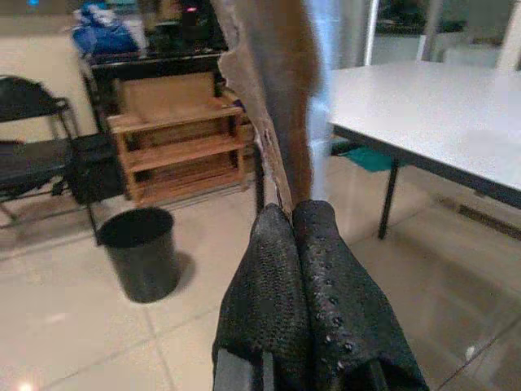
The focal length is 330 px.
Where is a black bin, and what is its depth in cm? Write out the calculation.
Position in the image: (140, 252)
Edge pixels: (114, 268), (173, 240)
Apparent size = √((173 − 114)² + (268 − 240)²) = 65 px
Real size ≈ 18.6 cm
Depth = focal length × real size ÷ apparent size = 330 × 18.6 ÷ 65 = 94.4 cm
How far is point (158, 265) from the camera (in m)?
0.986
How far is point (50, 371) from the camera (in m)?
0.861
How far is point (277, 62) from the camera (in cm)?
8.7
